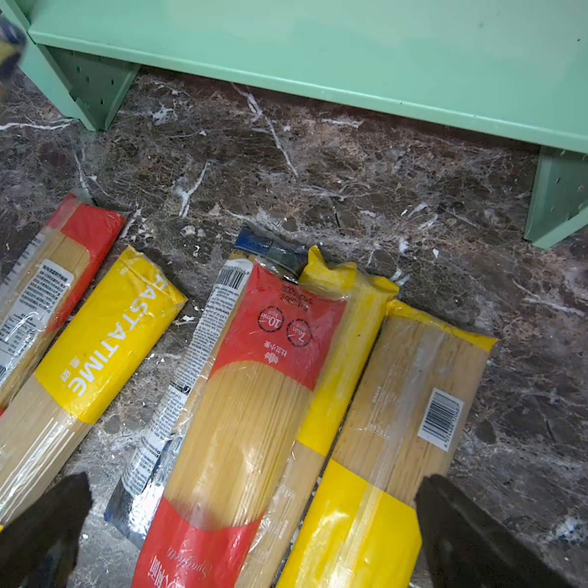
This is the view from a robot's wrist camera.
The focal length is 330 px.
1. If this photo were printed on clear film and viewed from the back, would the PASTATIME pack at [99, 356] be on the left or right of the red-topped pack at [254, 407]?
right
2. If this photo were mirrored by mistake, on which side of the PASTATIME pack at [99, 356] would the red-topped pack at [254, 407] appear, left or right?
left
